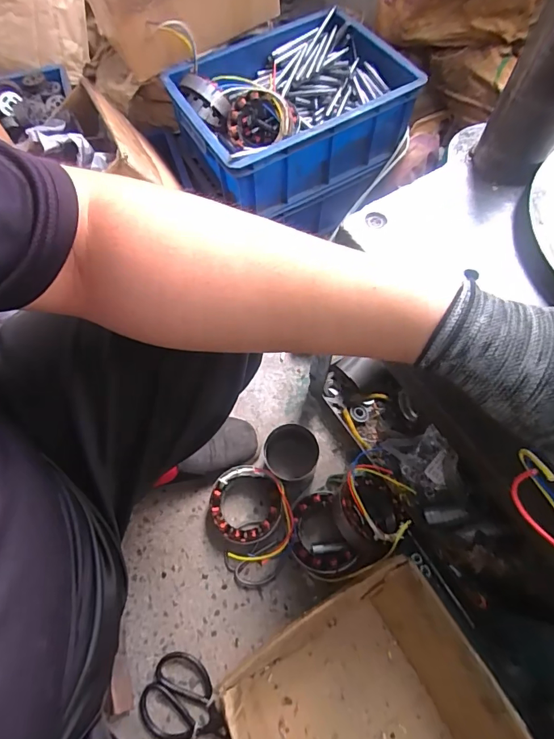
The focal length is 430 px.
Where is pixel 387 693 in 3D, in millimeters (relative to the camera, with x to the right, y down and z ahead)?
(154, 453, 632)

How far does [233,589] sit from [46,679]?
18.61 inches

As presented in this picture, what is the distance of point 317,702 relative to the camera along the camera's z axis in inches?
24.83

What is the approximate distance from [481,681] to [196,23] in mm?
1090

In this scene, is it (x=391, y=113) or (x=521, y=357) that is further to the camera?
(x=391, y=113)

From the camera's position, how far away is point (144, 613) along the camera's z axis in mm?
681

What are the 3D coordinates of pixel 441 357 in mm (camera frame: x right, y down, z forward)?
(93, -7, 244)

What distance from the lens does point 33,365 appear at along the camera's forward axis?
1.140ft

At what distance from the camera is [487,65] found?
78.3cm

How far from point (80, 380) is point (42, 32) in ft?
3.61

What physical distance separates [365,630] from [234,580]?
0.21 m

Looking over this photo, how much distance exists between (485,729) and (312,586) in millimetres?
256

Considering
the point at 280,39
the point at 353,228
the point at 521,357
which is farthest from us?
the point at 280,39

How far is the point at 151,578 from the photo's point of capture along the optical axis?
701 mm

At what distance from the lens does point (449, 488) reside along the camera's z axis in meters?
0.66

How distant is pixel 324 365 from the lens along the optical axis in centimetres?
68.4

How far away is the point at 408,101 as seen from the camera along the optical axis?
76.5cm

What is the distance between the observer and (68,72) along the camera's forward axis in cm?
102.3

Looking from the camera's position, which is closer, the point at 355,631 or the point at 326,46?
the point at 355,631

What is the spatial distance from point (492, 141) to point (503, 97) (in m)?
0.04

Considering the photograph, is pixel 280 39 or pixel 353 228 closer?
pixel 353 228

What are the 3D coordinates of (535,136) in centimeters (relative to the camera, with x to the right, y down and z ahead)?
(23.5, -21.2, 38.4)

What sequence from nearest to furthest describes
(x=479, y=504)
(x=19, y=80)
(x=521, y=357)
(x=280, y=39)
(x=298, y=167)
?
(x=521, y=357)
(x=479, y=504)
(x=298, y=167)
(x=280, y=39)
(x=19, y=80)
